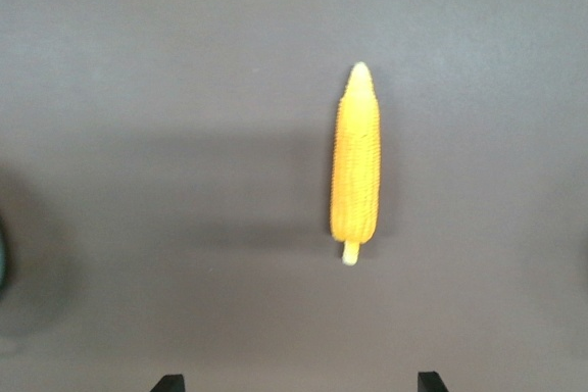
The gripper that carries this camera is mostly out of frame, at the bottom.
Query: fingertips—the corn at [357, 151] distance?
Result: 274 millimetres.
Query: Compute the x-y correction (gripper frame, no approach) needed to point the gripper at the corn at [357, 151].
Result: 42 millimetres right / 115 millimetres up.
